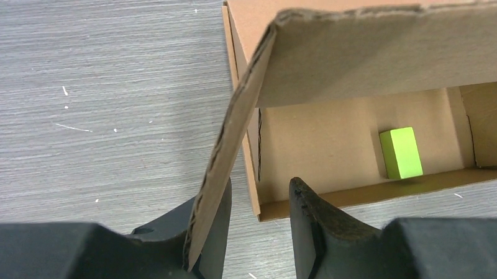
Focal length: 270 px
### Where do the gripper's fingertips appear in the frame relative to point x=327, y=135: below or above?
The gripper's fingertips appear below point x=327, y=135 in the frame.

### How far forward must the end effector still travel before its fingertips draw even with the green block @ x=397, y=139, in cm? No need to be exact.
About 10 cm, forward only.

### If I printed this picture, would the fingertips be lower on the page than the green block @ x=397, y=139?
Yes.

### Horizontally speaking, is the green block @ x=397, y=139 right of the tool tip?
yes

